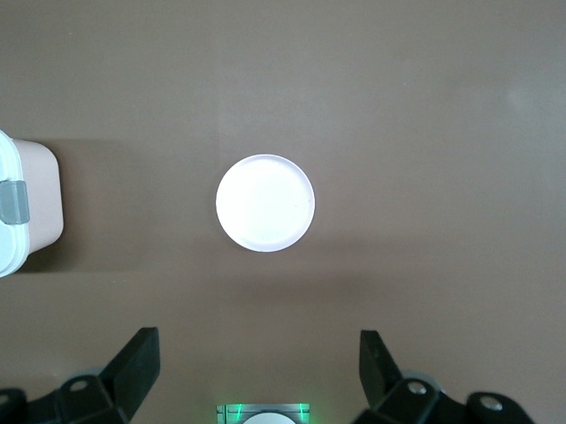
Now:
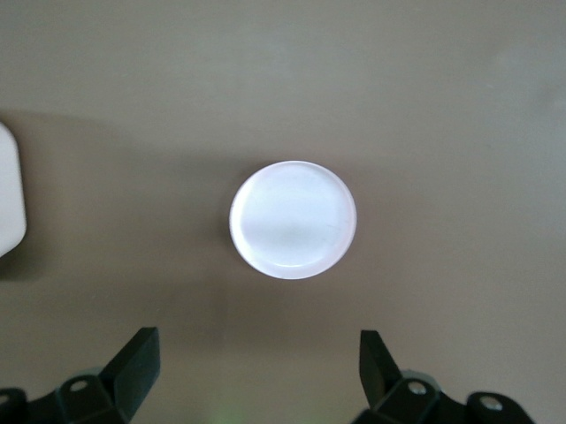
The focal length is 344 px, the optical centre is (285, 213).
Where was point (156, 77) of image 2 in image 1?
[154, 105]
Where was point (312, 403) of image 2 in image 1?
[303, 370]
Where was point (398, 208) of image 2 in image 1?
[349, 186]
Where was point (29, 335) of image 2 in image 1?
[64, 318]
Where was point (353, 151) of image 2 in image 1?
[306, 144]
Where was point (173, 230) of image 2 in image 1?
[173, 219]
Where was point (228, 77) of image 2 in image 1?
[206, 99]
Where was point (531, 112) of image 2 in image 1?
[442, 100]
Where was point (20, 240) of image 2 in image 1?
[60, 235]
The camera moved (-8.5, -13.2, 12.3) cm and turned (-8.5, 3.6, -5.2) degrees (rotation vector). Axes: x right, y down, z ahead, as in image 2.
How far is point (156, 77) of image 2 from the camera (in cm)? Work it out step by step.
Match in image 1: (154, 105)
Lens distortion: small
Corrected for the turn = (154, 105) rotated by (8.5, -3.6, 5.2) degrees = (133, 28)
Parallax in y = 28 - 77 = -49 px
Pixels from centre = 28 - 213 = -185 px
Depth = (focal length · move down - pixels from centre · move ahead) / parallax = (344 · (-13.2) - (-185) · 12.3) / (-49) = (-4540.8 - (-2275.5)) / (-49) = -2265.3 / (-49) = 46.2 cm
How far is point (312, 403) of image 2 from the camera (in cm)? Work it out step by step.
Match in image 1: (303, 370)
Lens distortion: small
Corrected for the turn = (303, 370) rotated by (8.5, -3.6, 5.2) degrees = (270, 312)
Parallax in y = 312 - 403 = -91 px
Pixels from centre = 312 - 213 = 99 px
Depth = (focal length · move down - pixels from centre · move ahead) / parallax = (344 · (-13.2) - 99 · 12.3) / (-91) = (-4540.8 - 1217.7) / (-91) = -5758.5 / (-91) = 63.3 cm
